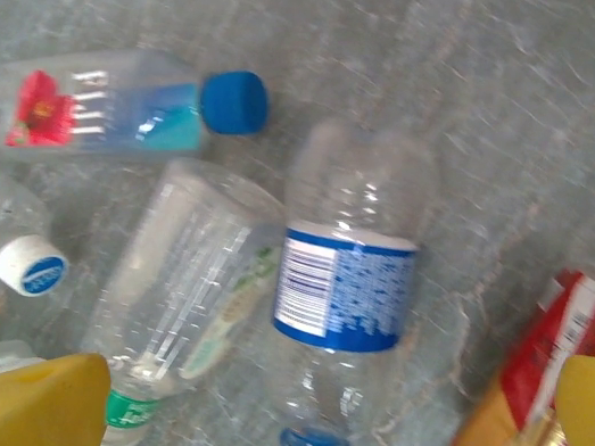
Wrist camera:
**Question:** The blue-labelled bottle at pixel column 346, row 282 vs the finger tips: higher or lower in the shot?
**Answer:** Higher

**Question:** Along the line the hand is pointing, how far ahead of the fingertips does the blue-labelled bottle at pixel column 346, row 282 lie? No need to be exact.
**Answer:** 7 centimetres

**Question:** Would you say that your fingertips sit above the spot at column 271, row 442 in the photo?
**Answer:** Yes

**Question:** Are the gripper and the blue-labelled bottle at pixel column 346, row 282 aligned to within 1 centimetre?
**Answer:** No

